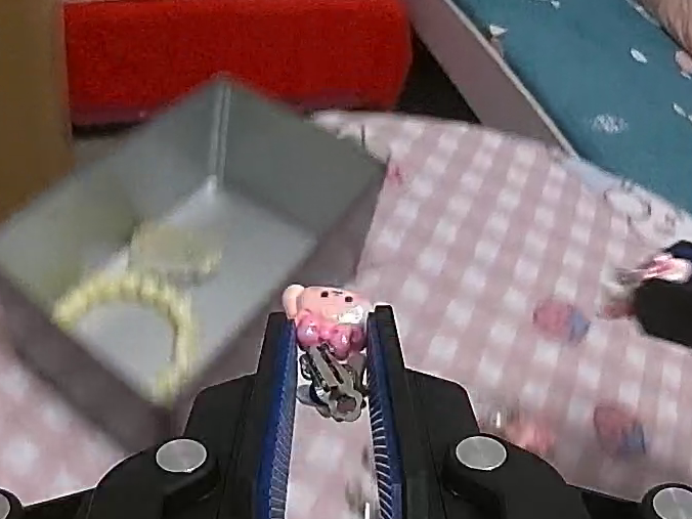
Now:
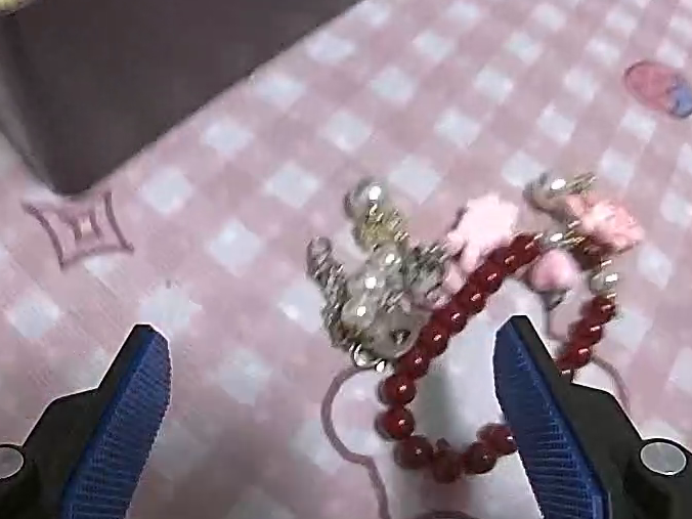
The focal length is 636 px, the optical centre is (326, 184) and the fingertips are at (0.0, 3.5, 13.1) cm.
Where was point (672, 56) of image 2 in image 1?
[566, 290]
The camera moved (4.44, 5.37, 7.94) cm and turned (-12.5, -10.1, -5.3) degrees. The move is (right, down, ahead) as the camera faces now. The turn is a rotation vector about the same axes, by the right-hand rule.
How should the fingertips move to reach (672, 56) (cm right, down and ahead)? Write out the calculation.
In image 1: (566, 290)
Lens distortion: too large to triangulate
Depth by eye ≈ 22.2 cm
Right of the camera ≈ 13.7 cm
Down from the camera ≈ -5.1 cm
Offset = (right, down, depth) - fingertips = (13.7, -5.1, 22.2) - (0.0, 3.5, 13.1) = (13.7, -8.6, 9.1) cm
Is that point where the fingertips would close? no
